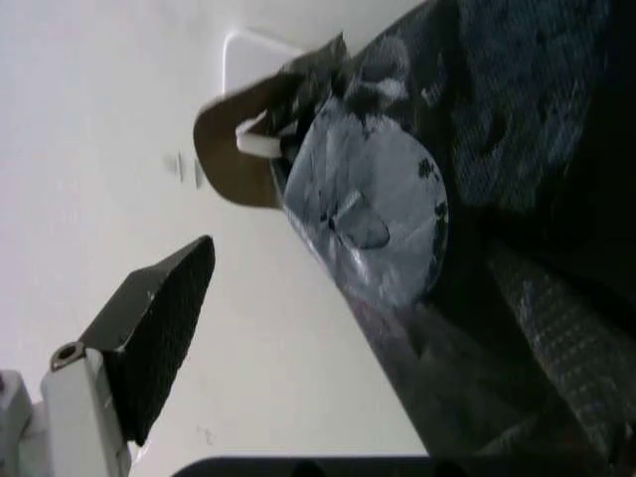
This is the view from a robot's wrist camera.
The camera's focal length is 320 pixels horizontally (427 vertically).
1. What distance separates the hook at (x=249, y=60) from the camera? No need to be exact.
about 145 mm
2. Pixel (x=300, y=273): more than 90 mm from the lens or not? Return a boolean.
true
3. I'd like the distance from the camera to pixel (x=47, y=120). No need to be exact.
about 207 mm
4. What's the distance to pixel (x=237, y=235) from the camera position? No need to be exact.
about 199 mm
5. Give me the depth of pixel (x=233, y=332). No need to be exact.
about 251 mm
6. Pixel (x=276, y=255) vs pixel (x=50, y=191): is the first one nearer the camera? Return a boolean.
true
